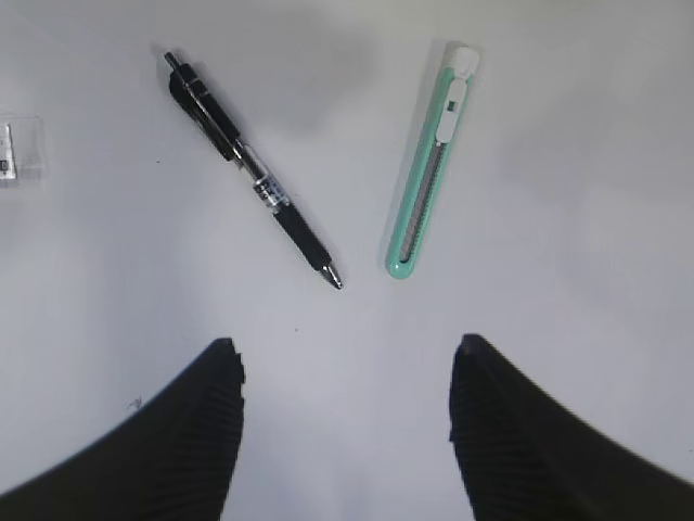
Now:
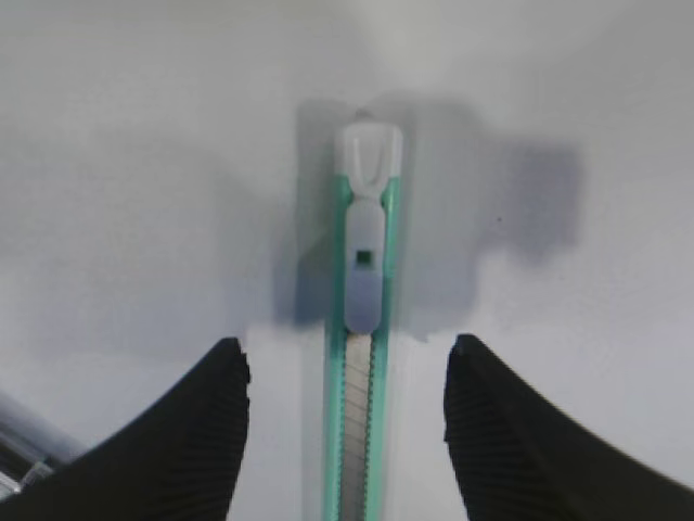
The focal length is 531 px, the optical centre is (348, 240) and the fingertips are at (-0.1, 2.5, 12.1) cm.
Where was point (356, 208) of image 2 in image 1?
[454, 82]
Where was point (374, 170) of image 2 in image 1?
[468, 65]
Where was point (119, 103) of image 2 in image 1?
out of view
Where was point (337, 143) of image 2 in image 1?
[451, 54]
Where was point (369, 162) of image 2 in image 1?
[464, 64]
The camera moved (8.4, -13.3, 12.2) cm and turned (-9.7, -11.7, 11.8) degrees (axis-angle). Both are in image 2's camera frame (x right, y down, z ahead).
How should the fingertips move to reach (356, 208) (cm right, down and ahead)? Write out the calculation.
In image 1: (454, 82)
Lens distortion: small
With the camera's turn undone = (454, 82) rotated by (9.7, 11.7, -11.8) degrees = (535, -69)
Shift in y = -69 - 208 = -277 px
Pixels from centre = -69 - 240 = -309 px
Depth = (focal length · move down - pixels from centre · move ahead) / shift = (531 · (-13.3) - (-309) · 12.2) / (-277) = (-7062.3 - (-3769.8)) / (-277) = -3292.5 / (-277) = 11.9 cm
Right of the camera = (x - centre x) · depth / focal length = (356 - 348) · 11.9 / 531 = 0.2 cm
Down from the camera = (y - centre y) · depth / focal length = (208 - 240) · 11.9 / 531 = -0.7 cm
Offset = (right, down, depth) - fingertips = (0.2, -0.7, 11.9) - (-0.1, 2.5, 12.1) = (0.3, -3.2, -0.2) cm
Is that point where the fingertips would close? no
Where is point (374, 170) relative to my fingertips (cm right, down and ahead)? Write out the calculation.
In image 1: (468, 65)
Lens distortion: small
With the camera's turn undone = (468, 65) rotated by (9.7, 11.7, -11.8) degrees = (548, -94)
Shift in y = -94 - 170 = -264 px
Pixels from centre = -94 - 240 = -334 px
Depth = (focal length · move down - pixels from centre · move ahead) / shift = (531 · (-13.3) - (-334) · 12.2) / (-264) = (-7062.3 - (-4074.8)) / (-264) = -2987.5 / (-264) = 11.3 cm
Right of the camera = (x - centre x) · depth / focal length = (374 - 348) · 11.3 / 531 = 0.6 cm
Down from the camera = (y - centre y) · depth / focal length = (170 - 240) · 11.3 / 531 = -1.5 cm
Offset = (right, down, depth) - fingertips = (0.6, -1.5, 11.3) - (-0.1, 2.5, 12.1) = (0.7, -4.0, -0.8) cm
Is that point where the fingertips would close? no
